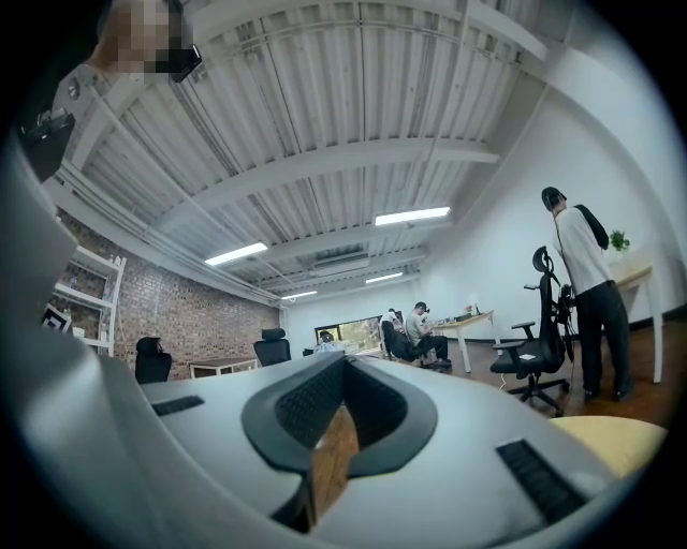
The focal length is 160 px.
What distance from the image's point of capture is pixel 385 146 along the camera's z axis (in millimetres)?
1459

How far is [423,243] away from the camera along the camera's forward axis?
4.235m

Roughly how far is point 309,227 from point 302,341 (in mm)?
3580

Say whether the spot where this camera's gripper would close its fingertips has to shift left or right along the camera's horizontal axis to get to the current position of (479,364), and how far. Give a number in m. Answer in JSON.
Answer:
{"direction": "right", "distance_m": 1.924}

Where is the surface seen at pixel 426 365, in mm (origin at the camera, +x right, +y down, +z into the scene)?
(1272, 1514, 2193)

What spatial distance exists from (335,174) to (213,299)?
3345mm

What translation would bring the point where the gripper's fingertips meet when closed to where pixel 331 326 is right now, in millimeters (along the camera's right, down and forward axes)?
(-467, 1708, 4732)

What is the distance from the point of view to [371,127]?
4.489 ft

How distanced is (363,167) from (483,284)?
2826 mm

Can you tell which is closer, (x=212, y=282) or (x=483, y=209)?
(x=483, y=209)

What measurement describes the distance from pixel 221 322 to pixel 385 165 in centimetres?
414.8

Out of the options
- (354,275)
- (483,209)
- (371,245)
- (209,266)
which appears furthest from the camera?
(354,275)

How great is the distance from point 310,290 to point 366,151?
4.038 metres

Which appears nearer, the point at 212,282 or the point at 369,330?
the point at 212,282

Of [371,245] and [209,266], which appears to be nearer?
[209,266]

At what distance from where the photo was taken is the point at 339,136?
4.640 ft

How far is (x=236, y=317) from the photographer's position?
338.9 cm

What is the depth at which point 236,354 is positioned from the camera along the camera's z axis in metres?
2.992

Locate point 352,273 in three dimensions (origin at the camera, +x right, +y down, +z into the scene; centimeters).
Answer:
(17.7, 11.7, 460.4)

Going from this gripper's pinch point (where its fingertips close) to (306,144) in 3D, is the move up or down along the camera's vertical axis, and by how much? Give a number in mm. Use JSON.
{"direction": "up", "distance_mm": 1388}

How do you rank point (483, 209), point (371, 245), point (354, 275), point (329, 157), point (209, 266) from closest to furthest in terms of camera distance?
point (329, 157) < point (483, 209) < point (209, 266) < point (371, 245) < point (354, 275)

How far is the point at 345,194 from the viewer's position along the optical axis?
2223 millimetres

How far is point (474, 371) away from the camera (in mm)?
1587

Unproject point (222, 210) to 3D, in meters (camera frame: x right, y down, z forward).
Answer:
(-1.762, -0.845, 1.899)

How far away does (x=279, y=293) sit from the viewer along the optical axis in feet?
15.890

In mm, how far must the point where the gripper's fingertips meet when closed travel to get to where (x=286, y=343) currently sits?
2082

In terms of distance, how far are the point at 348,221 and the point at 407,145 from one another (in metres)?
1.579
